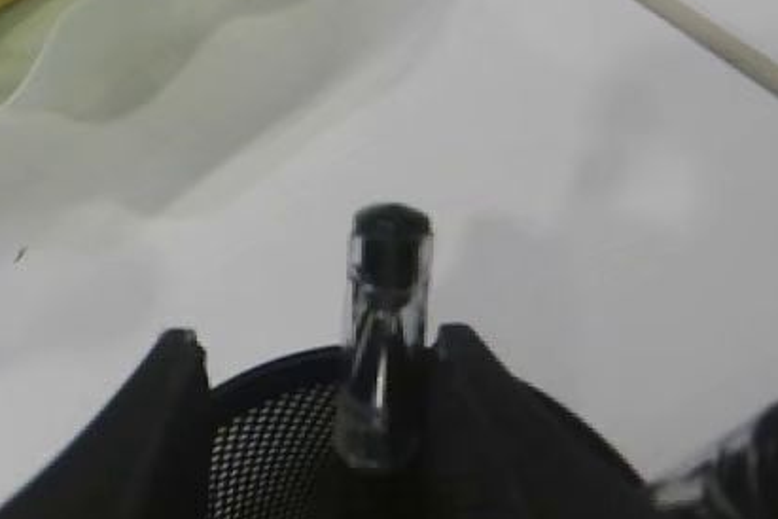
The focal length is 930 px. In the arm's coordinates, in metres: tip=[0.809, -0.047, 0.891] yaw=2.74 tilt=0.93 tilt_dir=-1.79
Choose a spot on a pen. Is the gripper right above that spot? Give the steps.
Pen: pixel (387, 311)
Where the gripper would land: (412, 482)
Error right in the image ≈ 0.012 m (as if seen from straight overhead; perspective puts the point's pixel left of the landing spot)
Error up in the image ≈ 0.000 m
Image right, in the arm's axes = (cos(yaw), sin(yaw)) = (cos(2.74), sin(2.74)) = (-0.920, 0.391)
Image up, in the arm's axes = (-sin(yaw), cos(yaw)) = (-0.391, -0.920)
Move = error right × image right + error up × image up = 0.012 × (-0.920, 0.391) + 0.000 × (-0.391, -0.920) = (-0.011, 0.005) m
Target = tip + move = (0.809, -0.047) + (-0.011, 0.005) = (0.798, -0.042) m
Distance to move = √((-0.011)² + 0.005²) = 0.012 m
Lined up (within 0.02 m)? 0.012 < 0.02, so yes
